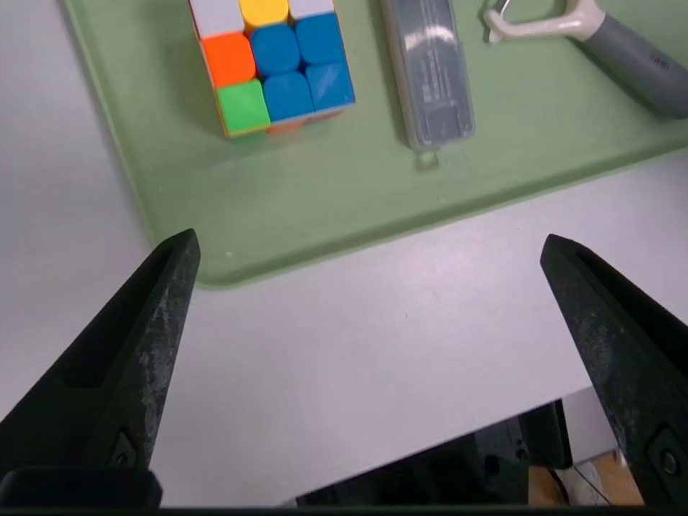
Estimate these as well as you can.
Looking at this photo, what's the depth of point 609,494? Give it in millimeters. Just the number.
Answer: 1158
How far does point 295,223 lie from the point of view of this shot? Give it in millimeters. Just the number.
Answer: 251
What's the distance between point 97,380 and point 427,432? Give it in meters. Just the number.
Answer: 0.260
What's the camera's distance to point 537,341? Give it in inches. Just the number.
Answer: 11.9
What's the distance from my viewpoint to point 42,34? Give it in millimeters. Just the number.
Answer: 211
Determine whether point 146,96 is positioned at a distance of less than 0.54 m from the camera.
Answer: yes
